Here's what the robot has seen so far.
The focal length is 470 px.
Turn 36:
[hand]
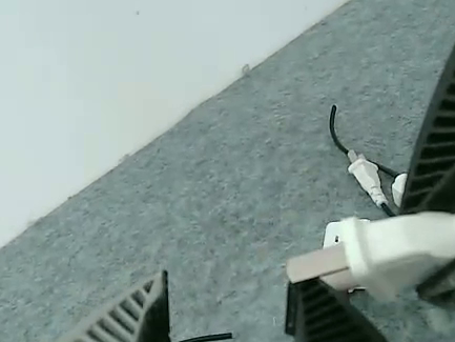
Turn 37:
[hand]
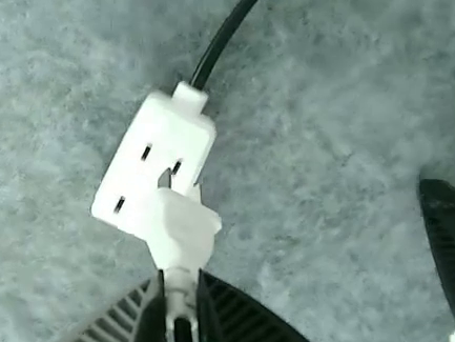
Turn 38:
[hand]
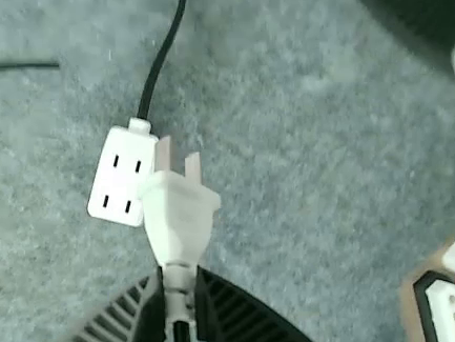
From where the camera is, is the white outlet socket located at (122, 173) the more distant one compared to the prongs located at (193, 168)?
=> yes
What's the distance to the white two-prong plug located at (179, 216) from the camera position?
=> 13.9 cm
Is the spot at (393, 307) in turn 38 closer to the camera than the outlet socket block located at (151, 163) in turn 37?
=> no
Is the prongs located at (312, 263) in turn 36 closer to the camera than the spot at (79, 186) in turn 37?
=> yes
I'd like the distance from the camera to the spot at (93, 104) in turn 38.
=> 27.0 cm
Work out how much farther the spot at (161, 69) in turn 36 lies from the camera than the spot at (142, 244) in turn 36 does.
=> 13.1 cm
